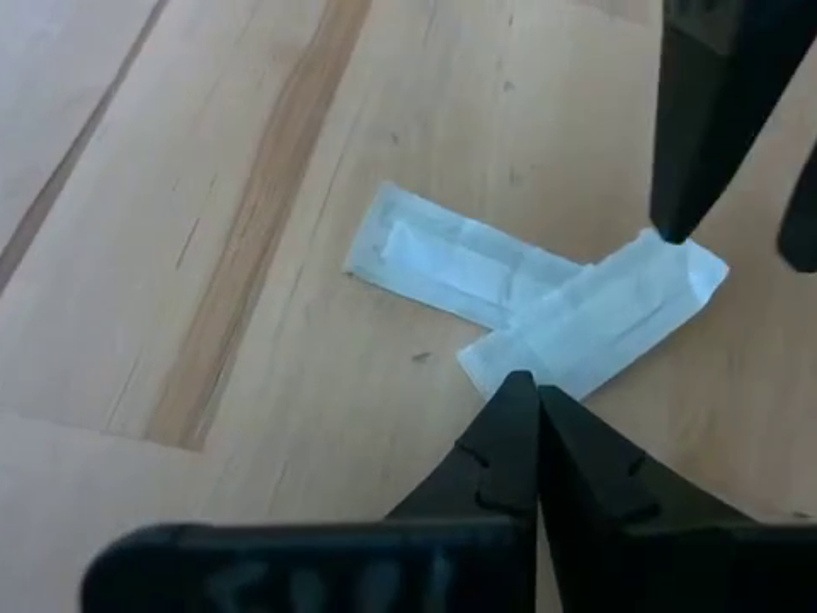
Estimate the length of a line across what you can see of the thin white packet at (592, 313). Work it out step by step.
Physical span ≈ 2.1 cm
Opposite edges: (570, 279), (626, 364)
Span in the image = √((626 − 570)² + (364 − 279)²) = 102 px
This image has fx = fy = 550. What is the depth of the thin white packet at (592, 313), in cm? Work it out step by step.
Depth = focal length × physical span / span in the image = 550 × 2.1 / 102 = 11.3 cm
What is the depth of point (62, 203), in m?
0.105
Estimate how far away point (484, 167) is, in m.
0.124
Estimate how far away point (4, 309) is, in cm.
9.8
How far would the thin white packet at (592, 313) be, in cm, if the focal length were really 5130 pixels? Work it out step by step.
Depth = focal length × physical span / span in the image = 5130 × 2.1 / 102 = 105.6 cm
